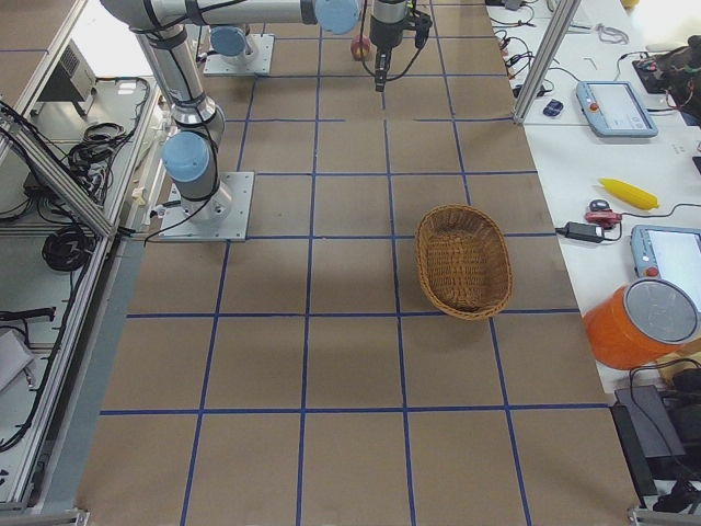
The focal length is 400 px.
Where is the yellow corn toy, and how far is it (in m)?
(624, 193), 1.308 m
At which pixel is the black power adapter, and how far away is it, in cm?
(573, 228), 126.1 cm
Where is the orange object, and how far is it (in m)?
(642, 322), 0.911 m
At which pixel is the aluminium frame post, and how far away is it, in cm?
(561, 25), 110.0 cm
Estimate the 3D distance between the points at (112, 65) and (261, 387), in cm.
275.8
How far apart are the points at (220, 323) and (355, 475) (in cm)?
49.5
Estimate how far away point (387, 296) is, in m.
1.089
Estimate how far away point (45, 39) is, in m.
1.622
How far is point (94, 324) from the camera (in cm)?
190.9
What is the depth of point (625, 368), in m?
1.037
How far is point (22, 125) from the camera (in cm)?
144.9
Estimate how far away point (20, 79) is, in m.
1.497
